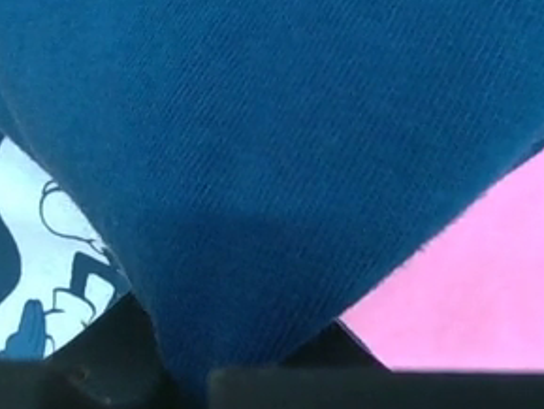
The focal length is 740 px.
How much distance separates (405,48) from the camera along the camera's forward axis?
3.91 inches

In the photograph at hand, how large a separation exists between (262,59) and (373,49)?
15 millimetres

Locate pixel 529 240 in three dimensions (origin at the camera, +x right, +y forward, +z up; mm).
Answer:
(86, 249, -12)

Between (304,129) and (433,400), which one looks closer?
(433,400)

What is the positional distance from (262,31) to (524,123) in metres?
0.038

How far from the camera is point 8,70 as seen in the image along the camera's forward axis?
0.116 meters

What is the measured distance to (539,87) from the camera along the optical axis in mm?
98

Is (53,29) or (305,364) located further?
(53,29)

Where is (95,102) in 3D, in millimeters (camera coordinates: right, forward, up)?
(-26, 106, 15)

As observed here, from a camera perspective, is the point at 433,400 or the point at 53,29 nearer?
the point at 433,400

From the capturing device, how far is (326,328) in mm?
90

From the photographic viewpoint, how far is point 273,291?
0.298 feet

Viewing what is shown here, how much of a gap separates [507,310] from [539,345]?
1.6cm

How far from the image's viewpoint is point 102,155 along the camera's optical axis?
0.336 feet

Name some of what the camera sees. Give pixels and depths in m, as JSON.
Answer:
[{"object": "navy t-shirt", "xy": [256, 34], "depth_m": 0.104}]

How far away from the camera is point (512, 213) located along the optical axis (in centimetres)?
24.8

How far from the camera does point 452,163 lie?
96 millimetres

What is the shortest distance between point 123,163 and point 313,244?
0.093 feet
